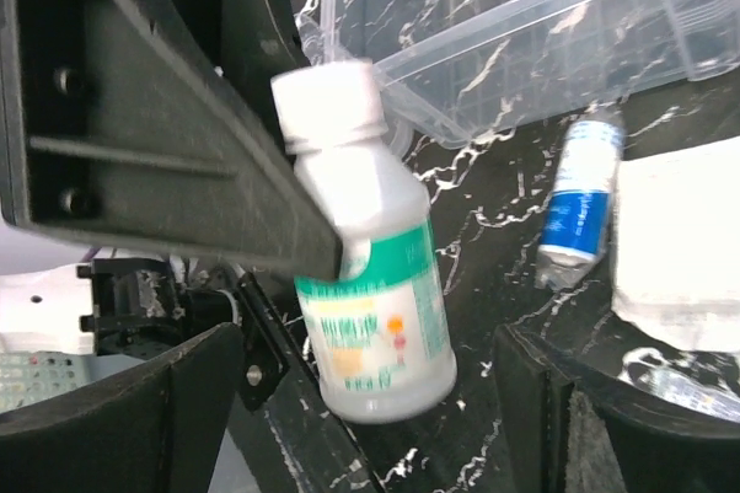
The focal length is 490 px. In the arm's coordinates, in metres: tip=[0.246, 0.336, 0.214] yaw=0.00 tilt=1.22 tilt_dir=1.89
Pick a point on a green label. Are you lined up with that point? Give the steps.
Green label: at (369, 311)
Spot straight below the gripper: (366, 331)
Error right in the image ≈ 0.016 m
Error up in the image ≈ 0.003 m
Image right, in the arm's axes = (cos(yaw), sin(yaw)) = (cos(0.00), sin(0.00)) = (1.000, 0.000)
Image up, in the arm's axes = (-sin(yaw), cos(yaw)) = (0.000, 1.000)
Move = error right × image right + error up × image up = 0.016 × (1.000, 0.000) + 0.003 × (0.000, 1.000) = (0.016, 0.003) m
New position = tip + move = (0.246, 0.336) + (0.016, 0.003) = (0.262, 0.339) m
Length of the move = √(0.016² + 0.003²) = 0.016 m
Lined up (within 0.02 m)? 0.016 < 0.02, so yes
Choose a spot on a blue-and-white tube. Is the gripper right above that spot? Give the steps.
Blue-and-white tube: at (577, 204)
Spot straight below the gripper: (366, 331)
Error right in the image ≈ 0.020 m
Error up in the image ≈ 0.085 m
Image right, in the arm's axes = (cos(yaw), sin(yaw)) = (cos(0.00), sin(0.00)) = (1.000, 0.000)
Image up, in the arm's axes = (-sin(yaw), cos(yaw)) = (0.000, 1.000)
Move = error right × image right + error up × image up = 0.020 × (1.000, 0.000) + 0.085 × (0.000, 1.000) = (0.020, 0.085) m
New position = tip + move = (0.246, 0.336) + (0.020, 0.085) = (0.266, 0.421) m
Length of the move = √(0.020² + 0.085²) = 0.087 m
Lined up (within 0.02 m)? 0.087 ≥ 0.02, so no
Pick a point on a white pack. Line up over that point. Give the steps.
White pack: at (700, 236)
Spot straight below the gripper: (366, 331)
Error right in the image ≈ 0.076 m
Error up in the image ≈ 0.059 m
Image right, in the arm's axes = (cos(yaw), sin(yaw)) = (cos(0.00), sin(0.00)) = (1.000, 0.000)
Image up, in the arm's axes = (-sin(yaw), cos(yaw)) = (0.000, 1.000)
Move = error right × image right + error up × image up = 0.076 × (1.000, 0.000) + 0.059 × (0.000, 1.000) = (0.076, 0.059) m
New position = tip + move = (0.246, 0.336) + (0.076, 0.059) = (0.322, 0.395) m
Length of the move = √(0.076² + 0.059²) = 0.096 m
Lined up before moving (within 0.02 m)? 0.096 ≥ 0.02, so no
